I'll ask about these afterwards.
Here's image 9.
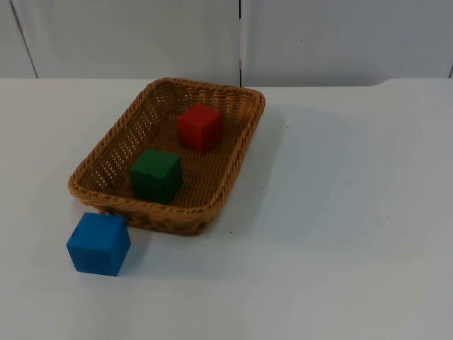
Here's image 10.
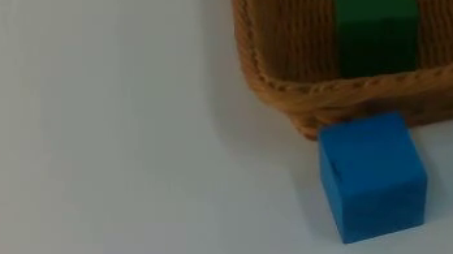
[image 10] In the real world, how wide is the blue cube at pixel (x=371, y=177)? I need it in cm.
The blue cube at pixel (x=371, y=177): about 5.9cm.
